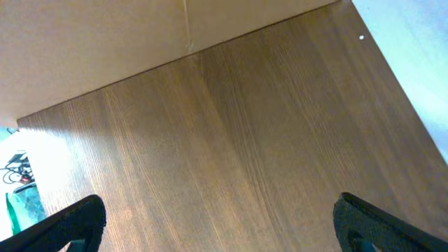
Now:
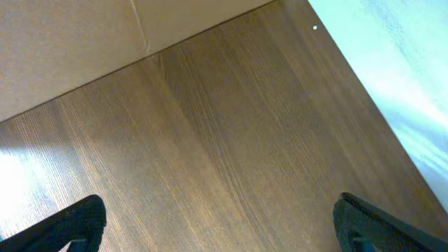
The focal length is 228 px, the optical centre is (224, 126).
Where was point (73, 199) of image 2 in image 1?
[108, 184]
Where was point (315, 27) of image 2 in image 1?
[361, 37]
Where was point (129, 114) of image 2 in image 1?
[167, 109]
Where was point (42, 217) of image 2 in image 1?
[79, 197]
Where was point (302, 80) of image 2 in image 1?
[342, 90]
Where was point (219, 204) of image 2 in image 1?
[245, 207]
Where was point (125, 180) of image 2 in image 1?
[156, 173]
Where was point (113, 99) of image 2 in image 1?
[153, 94]
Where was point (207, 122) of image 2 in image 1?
[240, 125]
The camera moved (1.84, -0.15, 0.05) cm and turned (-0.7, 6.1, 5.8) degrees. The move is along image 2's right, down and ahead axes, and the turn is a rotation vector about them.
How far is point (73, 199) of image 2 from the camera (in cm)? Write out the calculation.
Same point in image 1: (108, 184)
Lens distortion: small
With the camera's turn undone = (108, 184) rotated by (0.7, -6.1, -5.8) degrees = (83, 198)
Parallax in x = 83 − 73 = 10 px
Pixels from centre = 83 − 224 = -141 px
Depth = (focal length × move right − pixels from centre × move ahead) ÷ parallax = (228 × 1.84 − (-141) × 0.05) ÷ 10 = (419.52 − (-7.05)) ÷ 10 = 426.57 ÷ 10 = 42.7 cm
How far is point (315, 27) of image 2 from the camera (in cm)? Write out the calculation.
Same point in image 1: (361, 37)
Lens distortion: small
With the camera's turn undone = (361, 37) rotated by (0.7, -6.1, -5.8) degrees = (321, 27)
Parallax in x = 321 − 315 = 6 px, too small to triangulate
Depth ≈ 57.5 cm
